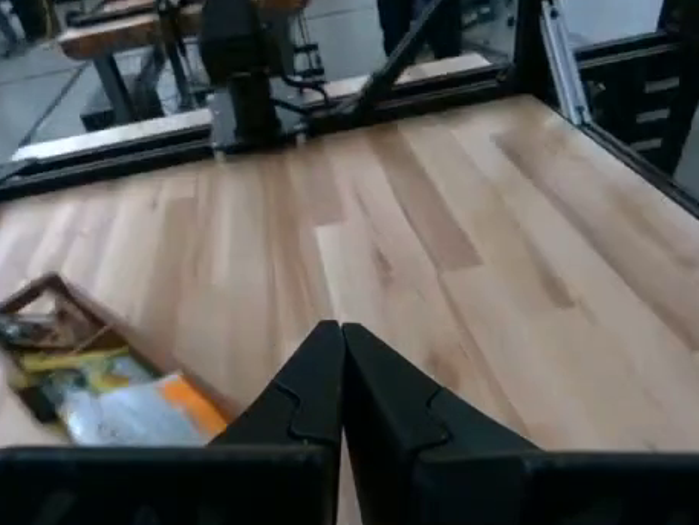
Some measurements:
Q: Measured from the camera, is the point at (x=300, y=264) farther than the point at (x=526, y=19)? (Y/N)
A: N.
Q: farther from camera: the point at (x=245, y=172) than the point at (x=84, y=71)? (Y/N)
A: N.
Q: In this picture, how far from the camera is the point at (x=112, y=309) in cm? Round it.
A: 43 cm.
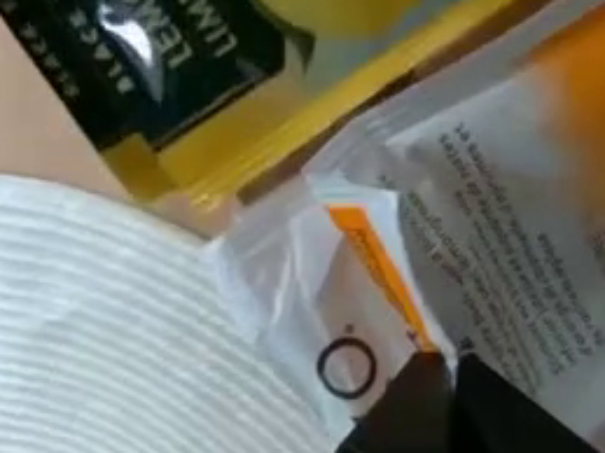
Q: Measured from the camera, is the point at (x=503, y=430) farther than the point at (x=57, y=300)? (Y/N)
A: N.
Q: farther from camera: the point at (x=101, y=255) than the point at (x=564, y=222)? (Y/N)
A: Y.
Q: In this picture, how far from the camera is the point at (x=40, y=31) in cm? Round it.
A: 13 cm.
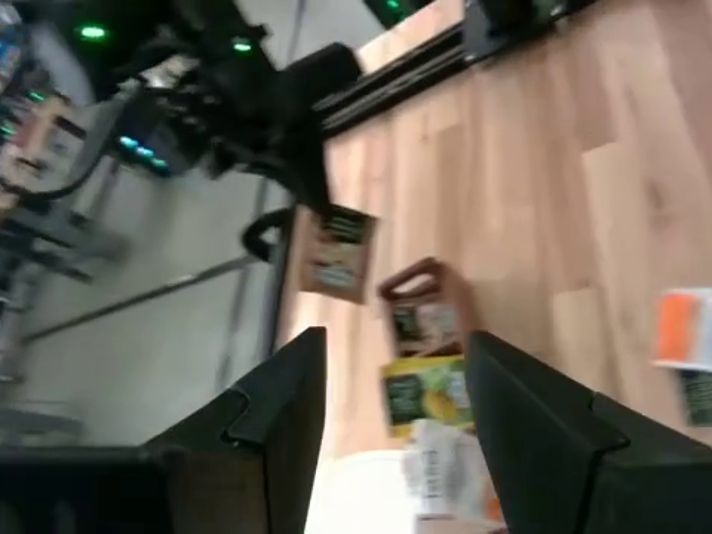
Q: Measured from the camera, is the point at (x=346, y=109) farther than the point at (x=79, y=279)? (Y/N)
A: N.
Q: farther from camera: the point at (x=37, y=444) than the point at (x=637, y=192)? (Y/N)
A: Y.
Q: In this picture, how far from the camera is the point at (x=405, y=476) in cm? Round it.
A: 35 cm.
